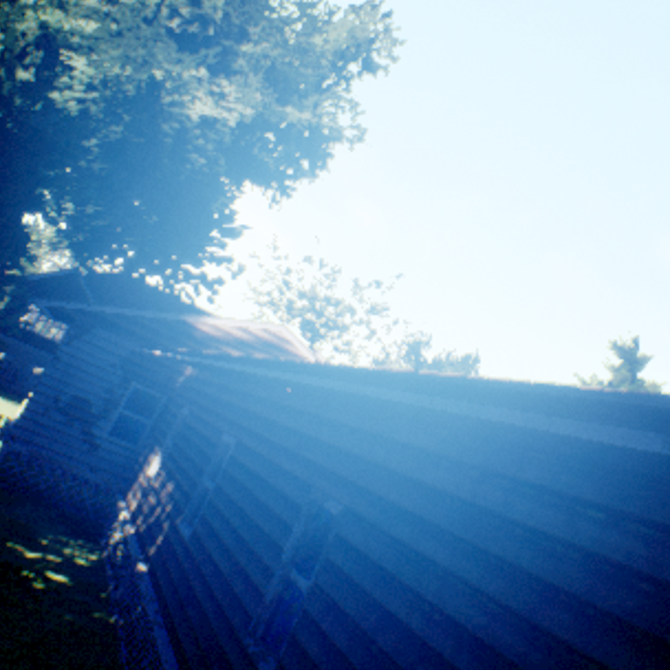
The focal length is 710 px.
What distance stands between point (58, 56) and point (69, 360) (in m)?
21.3

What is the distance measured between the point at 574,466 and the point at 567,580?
67cm

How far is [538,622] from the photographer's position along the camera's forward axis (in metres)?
4.16

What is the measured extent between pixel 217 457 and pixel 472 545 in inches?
325

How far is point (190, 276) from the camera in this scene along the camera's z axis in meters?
38.1

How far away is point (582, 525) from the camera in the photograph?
413 cm

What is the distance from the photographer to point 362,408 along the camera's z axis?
308 inches

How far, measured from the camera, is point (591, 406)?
2.47 metres

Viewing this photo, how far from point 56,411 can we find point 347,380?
17149 mm

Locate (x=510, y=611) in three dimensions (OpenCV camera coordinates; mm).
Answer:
(1073, 1635, 4414)

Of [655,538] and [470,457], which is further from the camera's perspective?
[470,457]

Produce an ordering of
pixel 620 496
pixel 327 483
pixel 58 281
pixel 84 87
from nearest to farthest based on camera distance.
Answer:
pixel 620 496, pixel 327 483, pixel 84 87, pixel 58 281

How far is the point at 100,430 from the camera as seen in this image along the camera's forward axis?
20.8 metres

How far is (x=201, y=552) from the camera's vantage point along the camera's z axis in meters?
10.8

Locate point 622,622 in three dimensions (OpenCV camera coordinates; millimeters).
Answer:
(1454, 1426, 3615)

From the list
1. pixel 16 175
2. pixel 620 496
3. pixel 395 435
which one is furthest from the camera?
pixel 16 175

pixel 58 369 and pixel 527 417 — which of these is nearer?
pixel 527 417

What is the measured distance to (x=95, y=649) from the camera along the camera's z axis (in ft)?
40.2

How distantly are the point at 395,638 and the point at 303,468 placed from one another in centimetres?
340

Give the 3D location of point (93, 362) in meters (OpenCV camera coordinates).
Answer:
(-6.41, 0.60, 20.66)

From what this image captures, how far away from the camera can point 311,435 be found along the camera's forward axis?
8.91m

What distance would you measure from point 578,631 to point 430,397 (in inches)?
57.6

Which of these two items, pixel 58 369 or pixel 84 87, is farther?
pixel 84 87
